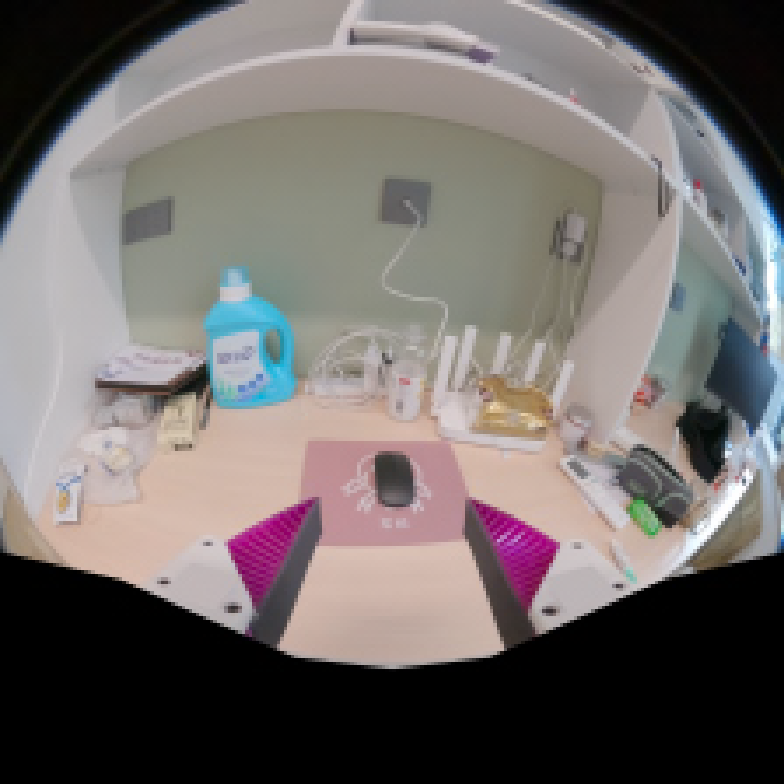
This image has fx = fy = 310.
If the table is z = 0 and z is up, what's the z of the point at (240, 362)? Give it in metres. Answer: Its height is 0.107 metres.
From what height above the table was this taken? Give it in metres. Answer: It's 0.374 metres up.
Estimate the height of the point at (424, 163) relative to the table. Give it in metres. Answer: It's 0.496 metres up.
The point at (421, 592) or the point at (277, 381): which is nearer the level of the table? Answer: The point at (421, 592) is lower.
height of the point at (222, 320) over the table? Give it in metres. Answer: Its height is 0.193 metres.
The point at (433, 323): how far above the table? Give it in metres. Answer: It's 0.160 metres up.
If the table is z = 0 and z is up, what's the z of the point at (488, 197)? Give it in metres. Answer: It's 0.451 metres up.
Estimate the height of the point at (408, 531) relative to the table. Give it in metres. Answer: Its height is 0.000 metres.
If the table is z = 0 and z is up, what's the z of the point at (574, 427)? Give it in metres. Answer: Its height is 0.050 metres.
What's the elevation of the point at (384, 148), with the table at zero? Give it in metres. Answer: It's 0.520 metres up.
